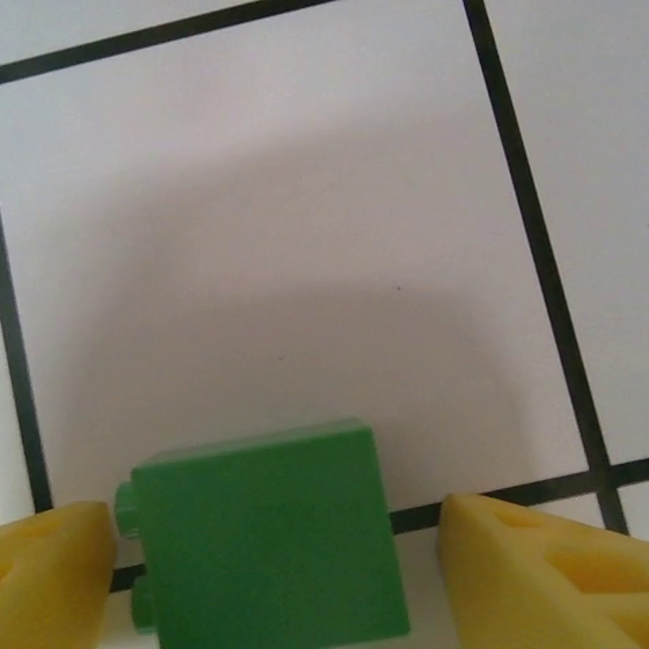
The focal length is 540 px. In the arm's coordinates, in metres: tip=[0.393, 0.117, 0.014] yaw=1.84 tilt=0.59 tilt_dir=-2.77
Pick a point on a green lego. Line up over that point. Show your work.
Green lego: pixel (262, 541)
Going straight down, the gripper lands at: (273, 527)
Gap right in the image ≈ -0.001 m
Gap up in the image ≈ 0.000 m
Image right, in the arm's axes = (cos(yaw), sin(yaw)) = (cos(1.84), sin(1.84)) = (-0.266, 0.964)
Image up, in the arm's axes = (-sin(yaw), cos(yaw)) = (-0.964, -0.266)
Move = gap right × image right + gap up × image up = -0.001 × (-0.266, 0.964) + 0.000 × (-0.964, -0.266) = (0.000, -0.001) m
Goal = tip + move = (0.393, 0.117) + (0.000, -0.001) = (0.393, 0.116) m
Distance to move = √(0.000² + (-0.001)²) = 0.001 m
Lined up before moving (within 0.02 m)? 0.001 < 0.02, so yes
